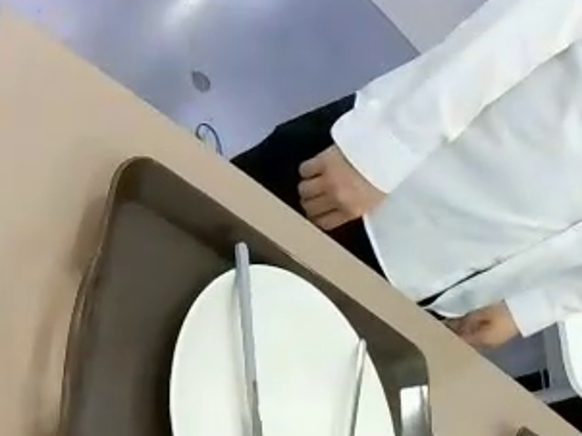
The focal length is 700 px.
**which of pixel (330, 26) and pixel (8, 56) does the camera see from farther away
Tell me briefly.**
Pixel (330, 26) sits farther back.

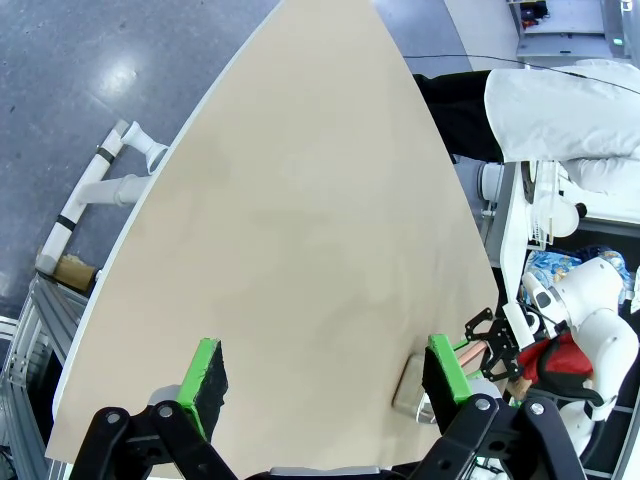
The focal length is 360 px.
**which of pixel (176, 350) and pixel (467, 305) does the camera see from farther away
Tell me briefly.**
Pixel (467, 305) sits farther back.

